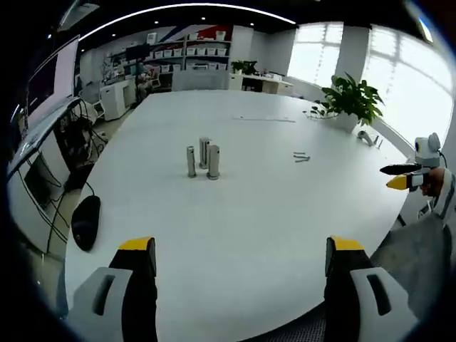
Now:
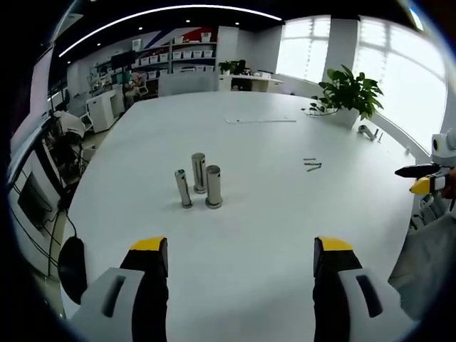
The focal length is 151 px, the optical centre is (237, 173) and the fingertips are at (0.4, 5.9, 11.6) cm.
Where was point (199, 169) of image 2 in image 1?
[205, 148]
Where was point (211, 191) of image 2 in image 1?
[212, 166]
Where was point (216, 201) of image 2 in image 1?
[214, 174]
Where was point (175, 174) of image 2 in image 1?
[187, 148]
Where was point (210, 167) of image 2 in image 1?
[212, 146]
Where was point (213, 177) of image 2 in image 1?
[214, 153]
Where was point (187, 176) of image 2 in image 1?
[195, 153]
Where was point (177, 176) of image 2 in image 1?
[187, 150]
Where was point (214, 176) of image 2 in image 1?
[215, 153]
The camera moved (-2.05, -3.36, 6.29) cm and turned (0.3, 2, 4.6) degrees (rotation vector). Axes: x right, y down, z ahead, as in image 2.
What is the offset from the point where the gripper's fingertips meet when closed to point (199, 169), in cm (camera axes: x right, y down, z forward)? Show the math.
Same point in image 1: (205, 148)
Lens distortion: small
With the camera's turn undone = (205, 148) rotated by (-0.3, -2, -4.6) degrees = (198, 151)
Disparity in y = 151 − 169 = -18 px
Pixels from centre = 151 − 173 = -22 px
Depth = (focal length × move down − pixels from centre × move ahead) ÷ disparity = (151 × (-3.36) − (-22) × 6.29) ÷ (-18) = (-507.36 − (-138.38)) ÷ (-18) = -368.98 ÷ (-18) = 20.5 cm
Right of the camera ≈ -5.3 cm
Down from the camera ≈ -0.6 cm
Offset = (right, down, depth) − fingertips = (-5.3, -0.6, 20.5) − (0.4, 5.9, 11.6) = (-5.7, -6.5, 8.9) cm
Would the fingertips close on that exact spot? no
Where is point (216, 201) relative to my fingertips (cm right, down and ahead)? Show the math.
Same point in image 1: (214, 174)
Lens distortion: small
With the camera's turn undone = (214, 174) rotated by (-0.3, -2, -4.6) degrees = (209, 177)
Disparity in y = 177 − 201 = -24 px
Pixels from centre = 177 − 173 = 4 px
Depth = (focal length × move down − pixels from centre × move ahead) ÷ disparity = (151 × (-3.36) − 4 × 6.29) ÷ (-24) = (-507.36 − 25.16) ÷ (-24) = -532.52 ÷ (-24) = 22.2 cm
Right of the camera = (x − centre x) × depth ÷ focal length = (216 − 237) × 22.2 ÷ 151 = -3.1 cm
Down from the camera = (y − centre y) × depth ÷ focal length = (201 − 173) × 22.2 ÷ 151 = 4.1 cm
Offset = (right, down, depth) − fingertips = (-3.1, 4.1, 22.2) − (0.4, 5.9, 11.6) = (-3.5, -1.8, 10.6) cm
Would the fingertips close on that exact spot? no
